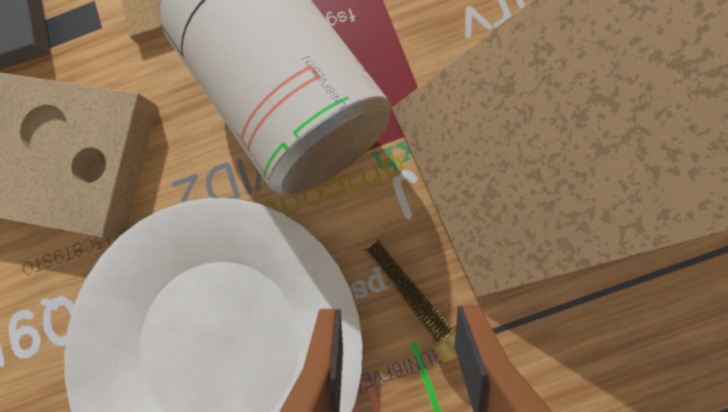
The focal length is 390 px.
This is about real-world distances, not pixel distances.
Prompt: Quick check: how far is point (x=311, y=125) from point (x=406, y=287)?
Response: ~10.2 centimetres

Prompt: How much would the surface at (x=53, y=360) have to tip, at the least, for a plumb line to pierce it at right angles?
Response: ~0 degrees

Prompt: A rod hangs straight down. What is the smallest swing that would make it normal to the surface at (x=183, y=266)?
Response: ~25 degrees

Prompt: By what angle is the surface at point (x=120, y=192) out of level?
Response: ~90 degrees

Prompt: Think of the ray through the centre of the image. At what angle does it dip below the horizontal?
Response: ~82 degrees

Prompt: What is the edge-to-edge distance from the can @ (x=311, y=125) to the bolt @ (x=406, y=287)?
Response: ~4.5 centimetres

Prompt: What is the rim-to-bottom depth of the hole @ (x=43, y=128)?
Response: ~0.5 centimetres

